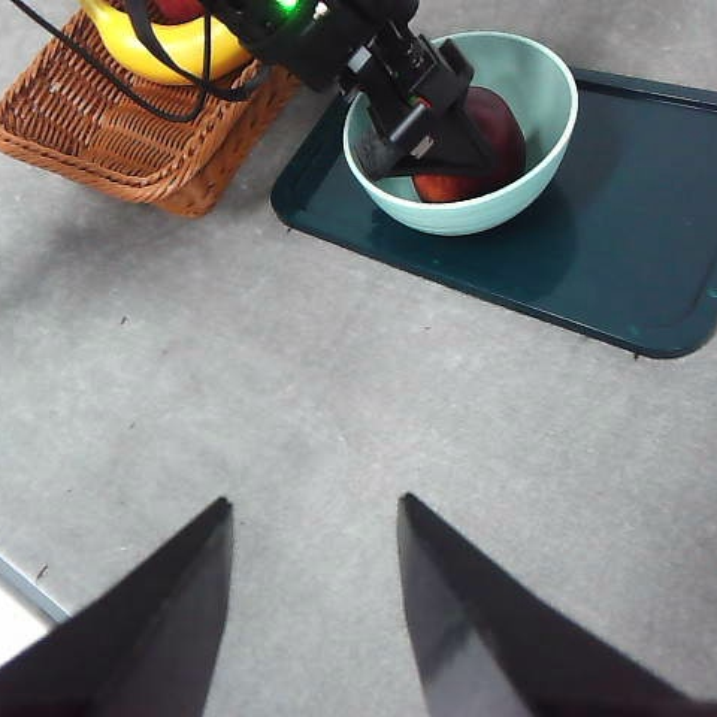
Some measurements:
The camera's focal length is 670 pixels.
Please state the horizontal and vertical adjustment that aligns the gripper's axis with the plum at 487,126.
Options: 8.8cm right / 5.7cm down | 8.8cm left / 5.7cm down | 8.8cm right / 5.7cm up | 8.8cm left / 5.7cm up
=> 8.8cm right / 5.7cm up
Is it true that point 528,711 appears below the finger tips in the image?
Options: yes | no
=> yes
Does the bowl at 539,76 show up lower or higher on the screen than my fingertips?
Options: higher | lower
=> higher
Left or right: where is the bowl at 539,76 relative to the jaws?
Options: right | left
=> right
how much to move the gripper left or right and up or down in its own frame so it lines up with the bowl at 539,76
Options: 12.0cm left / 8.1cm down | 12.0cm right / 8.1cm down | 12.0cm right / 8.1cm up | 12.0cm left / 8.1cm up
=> 12.0cm right / 8.1cm up
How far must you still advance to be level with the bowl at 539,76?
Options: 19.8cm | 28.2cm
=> 28.2cm
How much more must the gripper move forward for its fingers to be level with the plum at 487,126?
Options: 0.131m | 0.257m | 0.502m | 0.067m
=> 0.257m
